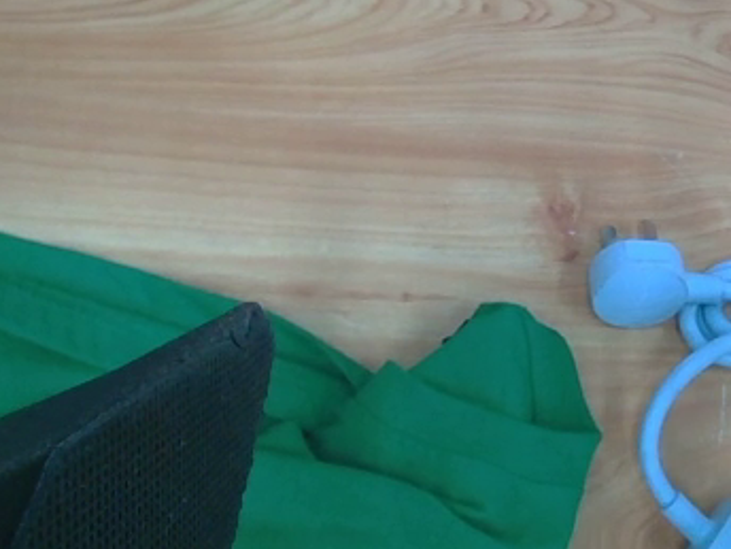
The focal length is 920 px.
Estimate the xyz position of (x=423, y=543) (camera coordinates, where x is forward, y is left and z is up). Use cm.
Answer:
(29.1, -1.9, -8.3)

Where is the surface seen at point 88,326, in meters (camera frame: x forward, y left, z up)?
(0.337, 0.092, -0.017)

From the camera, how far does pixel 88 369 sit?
333mm

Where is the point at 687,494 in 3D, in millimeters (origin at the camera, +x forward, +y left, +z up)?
(334, -120, -83)

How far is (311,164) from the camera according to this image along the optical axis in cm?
36.4

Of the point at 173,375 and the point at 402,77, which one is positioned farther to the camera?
the point at 402,77

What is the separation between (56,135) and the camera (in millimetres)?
366

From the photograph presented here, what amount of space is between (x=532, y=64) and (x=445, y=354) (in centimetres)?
13.6

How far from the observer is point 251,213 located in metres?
0.36

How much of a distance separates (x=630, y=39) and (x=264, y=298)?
0.613 feet

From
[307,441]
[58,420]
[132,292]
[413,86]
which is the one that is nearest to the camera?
[58,420]

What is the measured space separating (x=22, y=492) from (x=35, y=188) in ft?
0.95

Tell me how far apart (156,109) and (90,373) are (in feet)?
0.34

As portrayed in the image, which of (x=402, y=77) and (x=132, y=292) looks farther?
(x=402, y=77)

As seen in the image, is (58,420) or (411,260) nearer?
(58,420)

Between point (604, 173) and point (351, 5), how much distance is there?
125 mm

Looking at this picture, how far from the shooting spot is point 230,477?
14.0 cm

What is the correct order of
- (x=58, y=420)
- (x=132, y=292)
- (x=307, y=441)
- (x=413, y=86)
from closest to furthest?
1. (x=58, y=420)
2. (x=307, y=441)
3. (x=132, y=292)
4. (x=413, y=86)

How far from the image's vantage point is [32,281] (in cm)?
34.6

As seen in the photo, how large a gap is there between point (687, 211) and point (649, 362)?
0.215ft

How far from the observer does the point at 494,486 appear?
0.30 m

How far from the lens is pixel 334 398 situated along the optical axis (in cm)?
33.0

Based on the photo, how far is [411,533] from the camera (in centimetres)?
29.2
